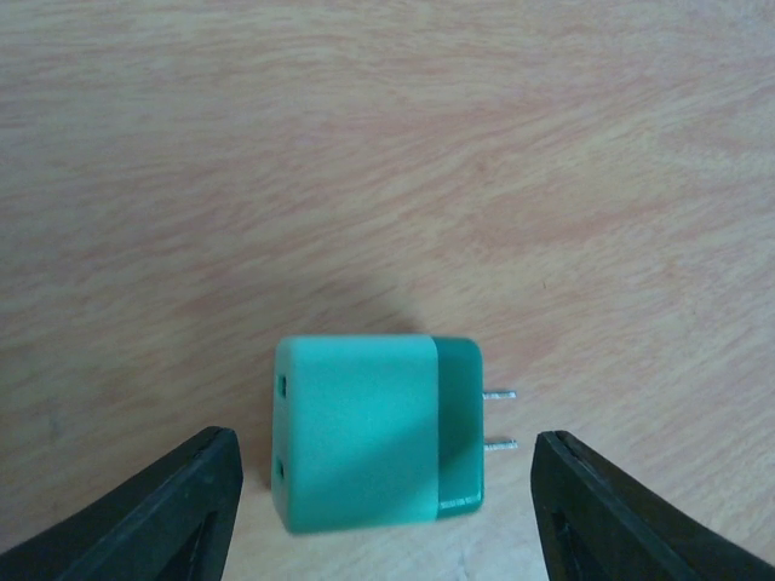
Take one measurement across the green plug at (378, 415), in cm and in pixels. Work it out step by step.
Actual size ≈ 3.9 cm
Edges: (378, 335), (378, 524)
Size in pixels = 524 - 335 = 189 px
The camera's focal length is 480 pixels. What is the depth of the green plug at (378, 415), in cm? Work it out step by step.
Depth = focal length * actual size / size in pixels = 480 * 3.9 / 189 = 9.9 cm
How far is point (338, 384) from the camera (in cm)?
9.7
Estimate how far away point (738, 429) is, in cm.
18.3
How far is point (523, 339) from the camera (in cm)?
14.7
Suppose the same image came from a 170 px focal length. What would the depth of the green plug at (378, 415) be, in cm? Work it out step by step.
Depth = focal length * actual size / size in pixels = 170 * 3.9 / 189 = 3.5 cm
